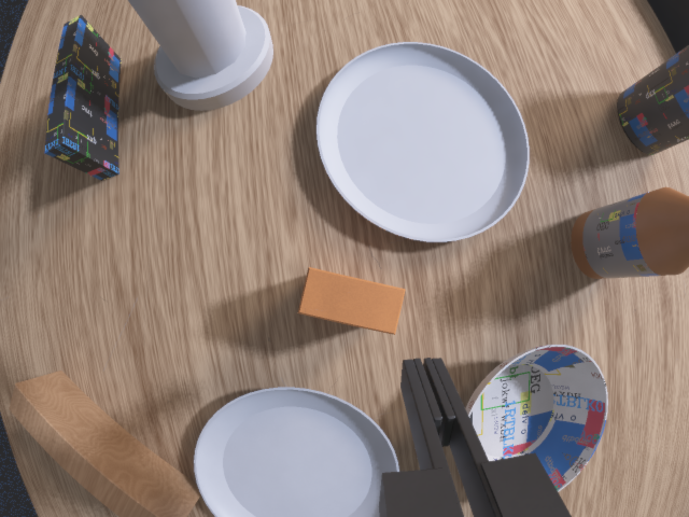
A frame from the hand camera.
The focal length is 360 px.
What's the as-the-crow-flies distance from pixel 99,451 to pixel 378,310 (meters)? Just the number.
0.201

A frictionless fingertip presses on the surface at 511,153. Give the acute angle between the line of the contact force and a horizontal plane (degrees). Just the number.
61

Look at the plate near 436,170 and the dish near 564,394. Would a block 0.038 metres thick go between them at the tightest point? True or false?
True.

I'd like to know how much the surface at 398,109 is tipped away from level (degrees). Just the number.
0

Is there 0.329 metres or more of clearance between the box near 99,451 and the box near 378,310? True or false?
False.

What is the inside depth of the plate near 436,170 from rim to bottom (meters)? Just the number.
0.012

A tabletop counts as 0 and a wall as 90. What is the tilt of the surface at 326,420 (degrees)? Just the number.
1

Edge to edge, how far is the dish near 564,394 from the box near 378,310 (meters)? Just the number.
0.064

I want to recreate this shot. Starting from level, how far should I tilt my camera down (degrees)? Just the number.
85

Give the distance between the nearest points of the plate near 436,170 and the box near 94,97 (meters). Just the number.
0.149

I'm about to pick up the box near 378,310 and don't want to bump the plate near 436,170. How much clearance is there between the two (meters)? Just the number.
0.031

